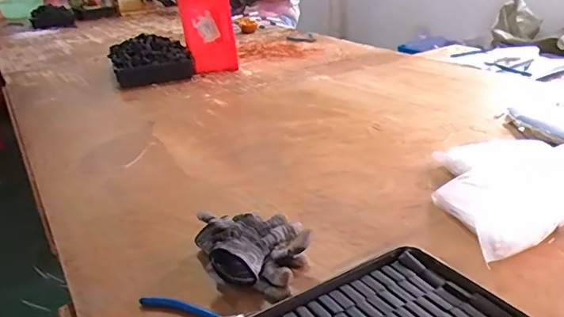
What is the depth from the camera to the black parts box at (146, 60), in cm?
156.2
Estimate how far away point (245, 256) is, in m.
0.605
